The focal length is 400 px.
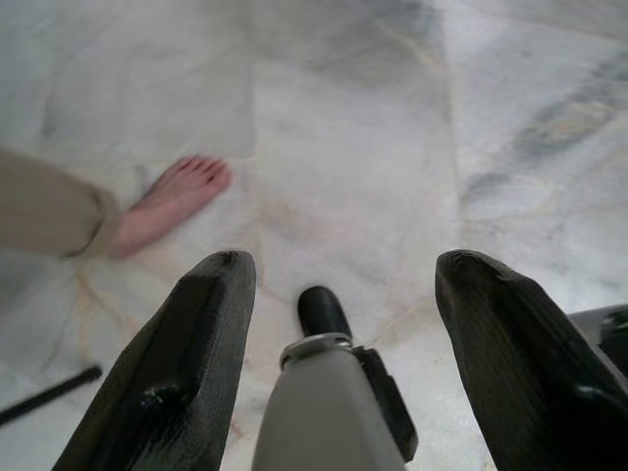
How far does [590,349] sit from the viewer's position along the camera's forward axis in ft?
0.199

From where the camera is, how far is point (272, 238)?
645 millimetres

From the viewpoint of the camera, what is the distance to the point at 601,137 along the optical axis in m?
0.644

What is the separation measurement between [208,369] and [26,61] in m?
1.054

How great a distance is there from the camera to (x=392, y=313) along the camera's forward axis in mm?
621

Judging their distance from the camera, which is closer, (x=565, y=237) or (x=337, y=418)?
(x=337, y=418)

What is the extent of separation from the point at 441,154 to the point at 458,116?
73mm

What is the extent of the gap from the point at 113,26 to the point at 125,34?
37 mm

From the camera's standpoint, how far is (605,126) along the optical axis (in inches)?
25.48

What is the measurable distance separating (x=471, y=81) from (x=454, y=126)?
8.4 cm

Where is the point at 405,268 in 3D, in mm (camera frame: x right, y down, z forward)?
(140, 54, 624)

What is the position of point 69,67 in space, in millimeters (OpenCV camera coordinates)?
(-520, -350, 826)

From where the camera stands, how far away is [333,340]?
12.08 inches

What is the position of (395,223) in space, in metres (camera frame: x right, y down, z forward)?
(0.127, -0.017, 0.633)

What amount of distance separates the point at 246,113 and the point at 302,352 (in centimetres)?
50.1

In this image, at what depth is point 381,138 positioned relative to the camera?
0.651m

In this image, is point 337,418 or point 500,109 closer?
point 337,418

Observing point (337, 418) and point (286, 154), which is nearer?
point (337, 418)

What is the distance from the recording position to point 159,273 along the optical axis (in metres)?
0.662

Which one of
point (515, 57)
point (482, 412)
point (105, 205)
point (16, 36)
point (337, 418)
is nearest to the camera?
point (482, 412)

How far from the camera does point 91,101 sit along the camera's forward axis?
79.4cm

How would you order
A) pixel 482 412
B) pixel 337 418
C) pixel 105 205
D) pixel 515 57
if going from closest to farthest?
pixel 482 412 → pixel 337 418 → pixel 105 205 → pixel 515 57

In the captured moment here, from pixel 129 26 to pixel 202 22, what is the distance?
6.88 inches
